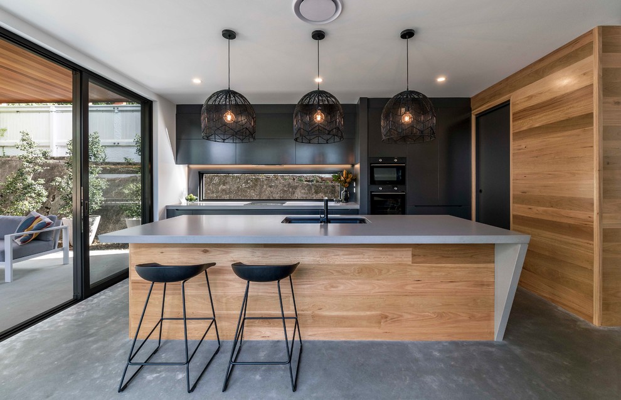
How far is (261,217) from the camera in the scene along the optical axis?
2670 millimetres

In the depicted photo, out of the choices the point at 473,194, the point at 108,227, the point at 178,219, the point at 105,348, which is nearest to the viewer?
the point at 105,348

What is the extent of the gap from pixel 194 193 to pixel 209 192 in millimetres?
262

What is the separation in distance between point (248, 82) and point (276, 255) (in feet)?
7.78

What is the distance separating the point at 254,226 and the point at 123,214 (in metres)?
2.33

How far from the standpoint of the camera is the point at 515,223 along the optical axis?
3115 mm

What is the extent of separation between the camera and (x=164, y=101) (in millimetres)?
4043

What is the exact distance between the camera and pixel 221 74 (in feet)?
10.4

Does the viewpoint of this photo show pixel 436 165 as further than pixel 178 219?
Yes

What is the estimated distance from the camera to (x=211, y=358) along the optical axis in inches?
72.9

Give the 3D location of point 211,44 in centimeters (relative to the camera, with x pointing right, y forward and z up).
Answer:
(-92, 251, 144)

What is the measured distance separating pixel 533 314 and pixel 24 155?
5.15m

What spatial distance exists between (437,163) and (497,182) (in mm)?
802

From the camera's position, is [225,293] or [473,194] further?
[473,194]

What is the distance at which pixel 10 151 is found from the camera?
2625mm

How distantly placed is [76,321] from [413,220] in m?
3.08

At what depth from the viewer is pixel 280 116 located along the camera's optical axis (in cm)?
426

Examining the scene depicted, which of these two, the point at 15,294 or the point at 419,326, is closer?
the point at 419,326

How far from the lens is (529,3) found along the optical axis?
77.5 inches

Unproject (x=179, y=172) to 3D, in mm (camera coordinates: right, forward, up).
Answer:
(-2141, 4438, 445)

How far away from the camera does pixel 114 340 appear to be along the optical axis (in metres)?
2.07

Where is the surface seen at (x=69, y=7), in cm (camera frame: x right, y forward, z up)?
(-177, 201, 142)

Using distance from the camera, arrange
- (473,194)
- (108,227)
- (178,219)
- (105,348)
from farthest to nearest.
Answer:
(473,194) > (108,227) > (178,219) > (105,348)
